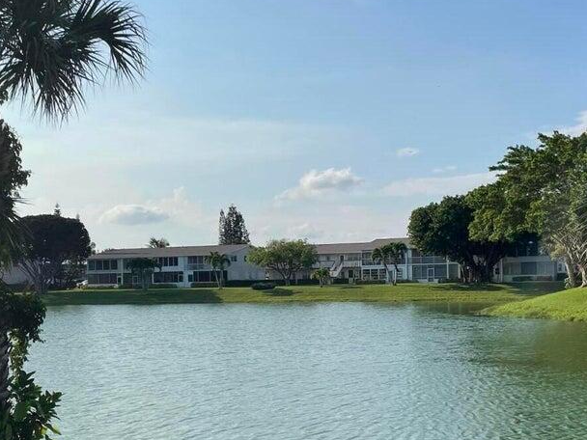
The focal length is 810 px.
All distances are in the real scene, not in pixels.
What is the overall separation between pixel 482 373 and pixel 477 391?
335 cm

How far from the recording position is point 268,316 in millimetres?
55646

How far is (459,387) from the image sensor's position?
70.6ft

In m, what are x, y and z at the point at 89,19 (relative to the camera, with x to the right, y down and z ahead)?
(-2.58, -2.52, 10.57)

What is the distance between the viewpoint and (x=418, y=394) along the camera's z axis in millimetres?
20659

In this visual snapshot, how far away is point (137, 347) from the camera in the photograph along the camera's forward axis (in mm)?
34735

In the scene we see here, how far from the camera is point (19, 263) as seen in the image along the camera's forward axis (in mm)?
11404

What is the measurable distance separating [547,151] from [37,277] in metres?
49.8

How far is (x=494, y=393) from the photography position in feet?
66.6

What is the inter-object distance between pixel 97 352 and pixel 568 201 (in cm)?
2972

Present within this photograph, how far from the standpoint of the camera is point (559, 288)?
68449 mm

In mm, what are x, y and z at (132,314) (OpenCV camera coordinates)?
(-12384, 7351, 62547)

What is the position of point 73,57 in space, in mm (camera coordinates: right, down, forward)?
(-2793, -2053, 10593)

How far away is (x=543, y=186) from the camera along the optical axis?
5657 cm

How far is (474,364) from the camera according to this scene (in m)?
26.3
